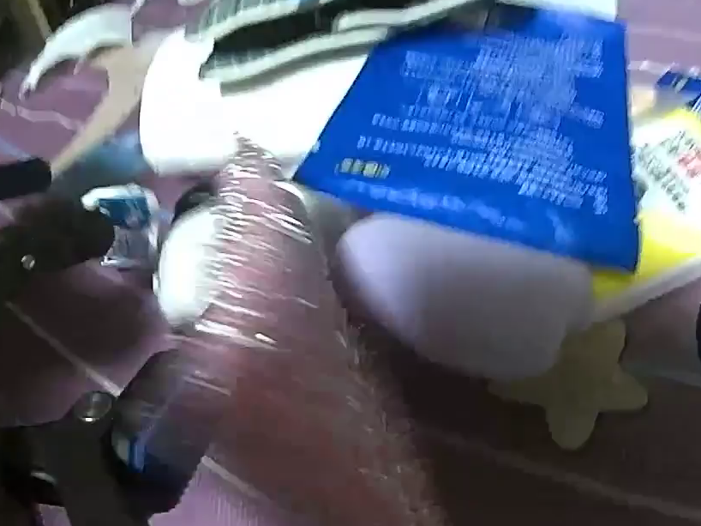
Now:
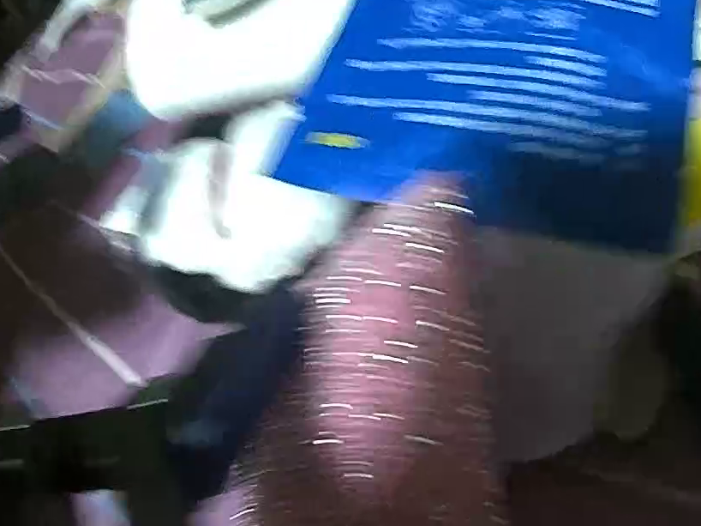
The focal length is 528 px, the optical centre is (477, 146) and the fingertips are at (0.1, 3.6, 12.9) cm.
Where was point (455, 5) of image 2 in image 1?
[438, 104]
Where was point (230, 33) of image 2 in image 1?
[239, 105]
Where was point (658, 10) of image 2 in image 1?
[601, 121]
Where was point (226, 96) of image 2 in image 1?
[227, 158]
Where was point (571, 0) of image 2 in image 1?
[532, 112]
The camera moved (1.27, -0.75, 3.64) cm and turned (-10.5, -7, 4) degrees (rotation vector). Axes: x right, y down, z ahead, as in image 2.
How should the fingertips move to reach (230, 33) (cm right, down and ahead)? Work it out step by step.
Match in image 1: (239, 105)
Lens distortion: significant, but it mostly cancels in the depth
Without the rotation = (239, 105) rotated by (10.5, 7, -4) degrees = (302, 24)
Parallax in x = 302 - 230 = 72 px
Pixels from centre = 302 - 477 = -175 px
Depth = (focal length · move right - pixels from centre · move ahead) / parallax = (528 · 1.27 - (-175) · 3.64) / 72 = (670.56 - (-637)) / 72 = 1307.56 / 72 = 18.2 cm
Right of the camera ≈ -9.4 cm
Down from the camera ≈ -4.3 cm
From the fingertips = (right, down, depth) - fingertips = (-9.4, -4.3, 18.2) - (0.1, 3.6, 12.9) = (-9.5, -7.9, 5.3) cm
Between the fingers? no
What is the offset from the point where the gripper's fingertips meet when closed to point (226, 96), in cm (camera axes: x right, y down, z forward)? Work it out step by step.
Match in image 1: (227, 158)
Lens distortion: significant, but it mostly cancels in the depth
Without the rotation = (227, 158) rotated by (10.5, 7, -4) degrees = (298, 77)
Parallax in x = 298 - 226 = 72 px
Pixels from centre = 298 - 477 = -179 px
Depth = (focal length · move right - pixels from centre · move ahead) / parallax = (528 · 1.27 - (-179) · 3.64) / 72 = (670.56 - (-651.56)) / 72 = 1322.12 / 72 = 18.4 cm
Right of the camera ≈ -9.6 cm
Down from the camera ≈ -1.9 cm
From the fingertips = (right, down, depth) - fingertips = (-9.6, -1.9, 18.4) - (0.1, 3.6, 12.9) = (-9.7, -5.5, 5.5) cm
Between the fingers? no
